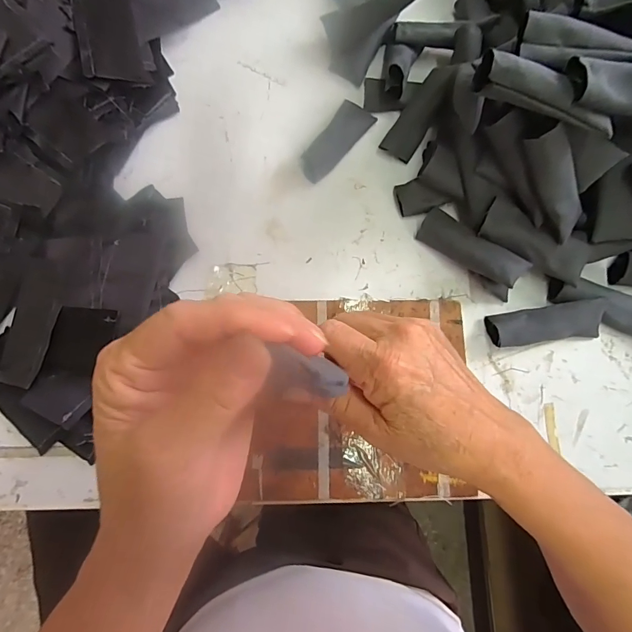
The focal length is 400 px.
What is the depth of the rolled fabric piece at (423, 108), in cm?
41.9
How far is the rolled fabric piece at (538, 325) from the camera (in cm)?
37.4
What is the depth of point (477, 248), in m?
0.373
